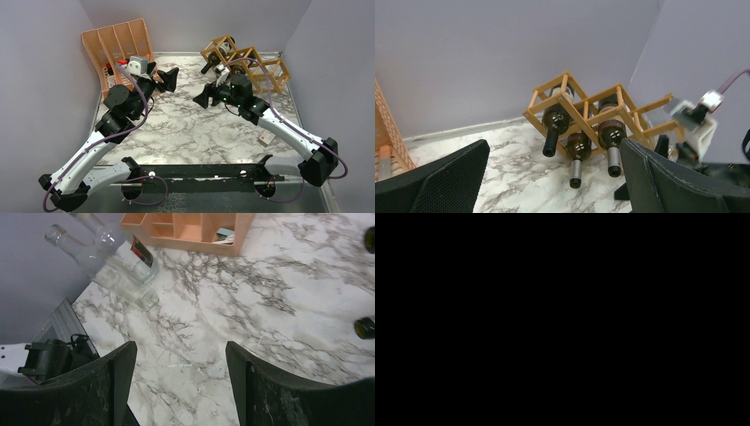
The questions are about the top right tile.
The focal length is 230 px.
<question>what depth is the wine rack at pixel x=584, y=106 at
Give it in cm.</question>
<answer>Roughly 67.7 centimeters.</answer>
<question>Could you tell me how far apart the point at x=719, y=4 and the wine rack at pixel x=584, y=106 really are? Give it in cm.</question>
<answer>Roughly 50.3 centimeters.</answer>
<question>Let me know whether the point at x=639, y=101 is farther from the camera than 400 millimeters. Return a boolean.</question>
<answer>True</answer>
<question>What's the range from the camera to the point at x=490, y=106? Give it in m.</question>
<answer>Roughly 0.745 meters.</answer>
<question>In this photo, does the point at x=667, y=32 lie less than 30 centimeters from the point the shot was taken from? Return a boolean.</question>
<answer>False</answer>
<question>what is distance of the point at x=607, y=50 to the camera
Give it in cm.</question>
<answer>Roughly 84.5 centimeters.</answer>
